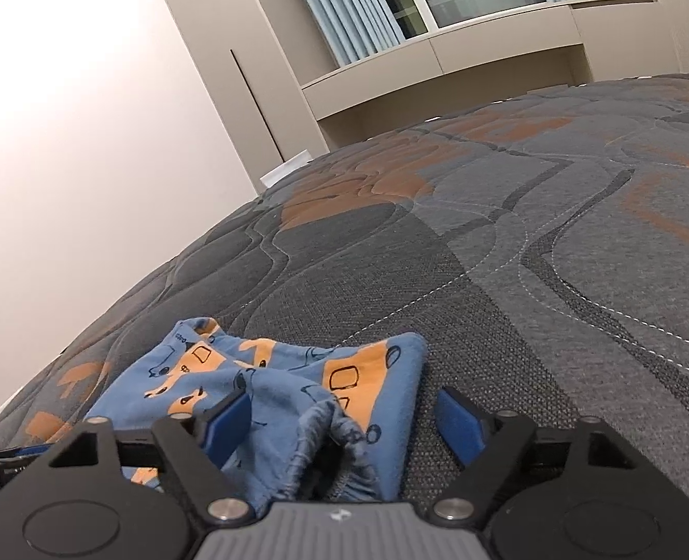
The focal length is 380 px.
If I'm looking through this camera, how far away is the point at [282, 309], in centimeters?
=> roughly 32.9 centimeters
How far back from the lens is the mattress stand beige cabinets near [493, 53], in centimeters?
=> roughly 139.1 centimeters
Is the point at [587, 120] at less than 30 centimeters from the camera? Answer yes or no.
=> no
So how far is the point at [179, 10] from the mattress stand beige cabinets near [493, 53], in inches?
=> roughly 69.9 inches
